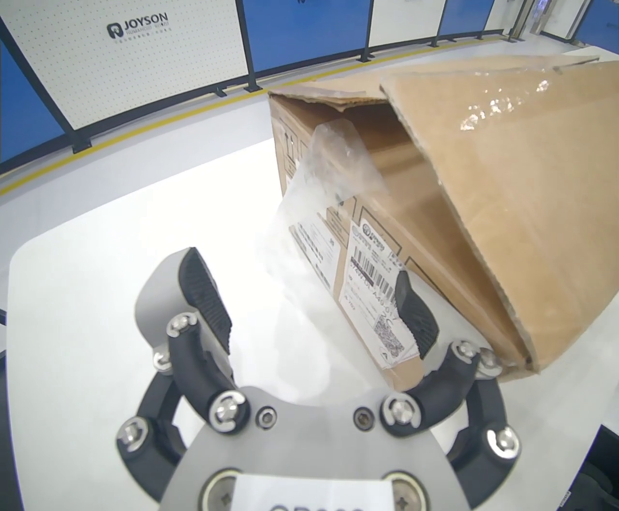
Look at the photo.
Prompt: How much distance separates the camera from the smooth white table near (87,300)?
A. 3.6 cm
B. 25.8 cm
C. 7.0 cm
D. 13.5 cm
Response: B

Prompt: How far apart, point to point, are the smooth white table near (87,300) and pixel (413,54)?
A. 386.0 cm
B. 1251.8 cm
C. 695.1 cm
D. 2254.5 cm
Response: A

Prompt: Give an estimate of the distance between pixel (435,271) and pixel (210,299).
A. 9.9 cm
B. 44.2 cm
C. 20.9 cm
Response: A

